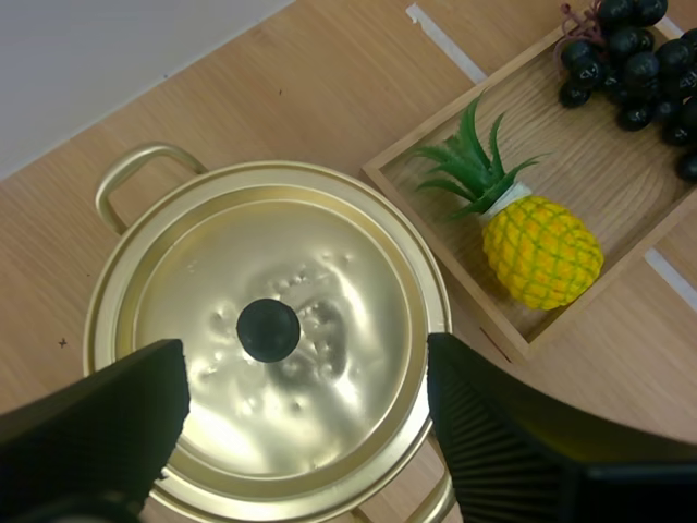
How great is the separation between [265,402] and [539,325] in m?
0.184

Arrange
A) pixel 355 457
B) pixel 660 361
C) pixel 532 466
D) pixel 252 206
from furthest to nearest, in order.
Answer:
1. pixel 660 361
2. pixel 252 206
3. pixel 355 457
4. pixel 532 466

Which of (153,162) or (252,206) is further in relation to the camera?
(153,162)

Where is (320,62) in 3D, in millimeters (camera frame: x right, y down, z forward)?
(-27, -151, 322)

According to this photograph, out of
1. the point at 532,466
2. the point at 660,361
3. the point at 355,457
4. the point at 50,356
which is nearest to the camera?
the point at 532,466

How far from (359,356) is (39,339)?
207mm

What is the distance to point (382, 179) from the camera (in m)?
0.277

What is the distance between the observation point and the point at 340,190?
216 mm

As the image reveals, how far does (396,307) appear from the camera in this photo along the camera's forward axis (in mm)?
209

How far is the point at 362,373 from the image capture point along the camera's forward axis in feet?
0.654

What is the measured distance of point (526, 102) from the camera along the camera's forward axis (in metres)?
0.316

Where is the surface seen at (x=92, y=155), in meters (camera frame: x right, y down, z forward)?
(-0.183, -0.073, 0.291)

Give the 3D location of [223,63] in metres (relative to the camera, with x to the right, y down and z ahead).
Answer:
(-0.100, -0.148, 0.316)

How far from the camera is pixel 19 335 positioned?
0.851 feet

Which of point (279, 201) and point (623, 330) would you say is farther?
point (623, 330)

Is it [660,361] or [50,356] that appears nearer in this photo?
[50,356]

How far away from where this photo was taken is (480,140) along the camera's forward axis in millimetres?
306

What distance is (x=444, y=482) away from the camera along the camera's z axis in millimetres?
173

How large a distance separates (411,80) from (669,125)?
189mm

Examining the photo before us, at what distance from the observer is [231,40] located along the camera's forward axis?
32.1 cm

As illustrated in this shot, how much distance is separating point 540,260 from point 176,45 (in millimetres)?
283

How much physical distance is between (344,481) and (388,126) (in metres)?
0.236

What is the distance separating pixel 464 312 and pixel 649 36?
0.718 ft
